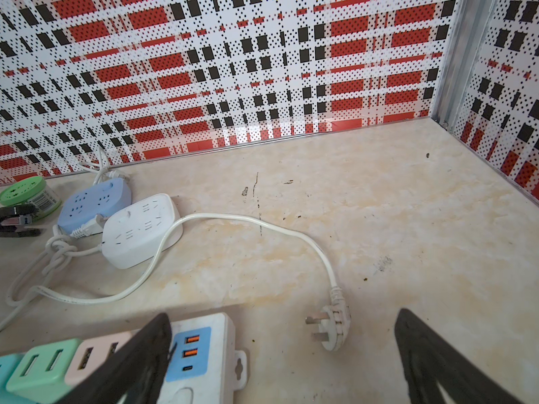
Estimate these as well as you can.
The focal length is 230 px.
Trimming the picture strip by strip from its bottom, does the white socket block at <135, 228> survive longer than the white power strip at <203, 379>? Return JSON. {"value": "yes"}
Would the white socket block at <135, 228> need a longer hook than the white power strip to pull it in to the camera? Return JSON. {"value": "yes"}
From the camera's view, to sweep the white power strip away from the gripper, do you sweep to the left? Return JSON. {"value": "yes"}
